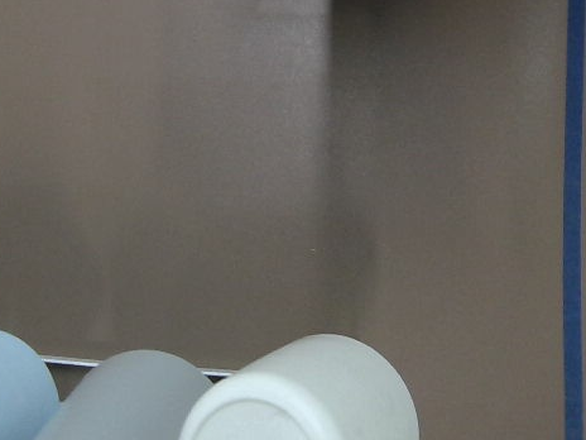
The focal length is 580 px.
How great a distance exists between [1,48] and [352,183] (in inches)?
9.44

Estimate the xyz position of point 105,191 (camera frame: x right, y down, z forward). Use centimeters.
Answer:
(-11.4, -1.7, 35.1)

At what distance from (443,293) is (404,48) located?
15.0 cm

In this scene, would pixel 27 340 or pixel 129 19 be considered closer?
pixel 27 340

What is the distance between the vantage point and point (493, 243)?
1.135 feet

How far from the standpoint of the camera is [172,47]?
14.22 inches

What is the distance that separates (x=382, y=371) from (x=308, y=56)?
214 mm

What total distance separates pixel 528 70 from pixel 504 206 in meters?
0.086

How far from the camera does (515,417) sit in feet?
1.096

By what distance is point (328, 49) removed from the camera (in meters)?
0.360

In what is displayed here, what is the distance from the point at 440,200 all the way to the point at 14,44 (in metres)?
0.284

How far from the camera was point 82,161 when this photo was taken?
35.4cm

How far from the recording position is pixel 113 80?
14.14 inches

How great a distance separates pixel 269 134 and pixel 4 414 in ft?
0.679

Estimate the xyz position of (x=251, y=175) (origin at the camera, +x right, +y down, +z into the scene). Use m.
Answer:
(-0.025, -0.027, 0.352)

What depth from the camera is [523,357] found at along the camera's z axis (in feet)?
1.109

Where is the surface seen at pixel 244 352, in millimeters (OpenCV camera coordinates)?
(-28, 76, 339)

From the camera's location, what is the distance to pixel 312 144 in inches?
13.91

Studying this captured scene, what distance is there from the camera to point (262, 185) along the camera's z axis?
35.1 centimetres

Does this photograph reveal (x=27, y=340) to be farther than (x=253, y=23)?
No

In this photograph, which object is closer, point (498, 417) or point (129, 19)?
point (498, 417)
